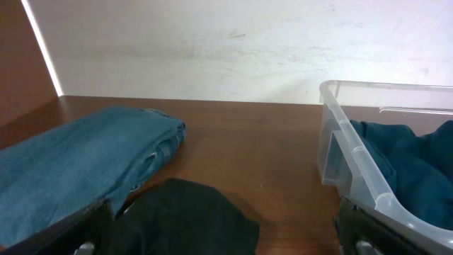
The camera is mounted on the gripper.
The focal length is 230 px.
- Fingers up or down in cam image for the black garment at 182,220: down
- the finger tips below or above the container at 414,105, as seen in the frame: below
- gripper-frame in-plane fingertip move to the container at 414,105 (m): right by 0.288 / down by 0.051
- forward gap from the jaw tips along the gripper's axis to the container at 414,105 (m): 0.259
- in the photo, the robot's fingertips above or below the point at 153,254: above
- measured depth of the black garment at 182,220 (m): 0.245
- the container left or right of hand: right
